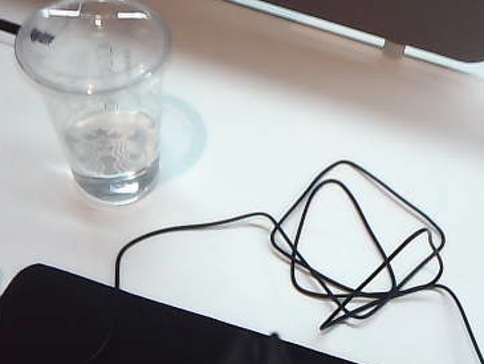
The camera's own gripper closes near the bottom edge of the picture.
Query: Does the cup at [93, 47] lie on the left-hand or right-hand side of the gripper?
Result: Easy: left.
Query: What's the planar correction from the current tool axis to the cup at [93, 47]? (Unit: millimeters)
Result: It's 143 mm to the left and 81 mm down.
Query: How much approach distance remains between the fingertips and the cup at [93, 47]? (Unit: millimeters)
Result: About 296 mm.
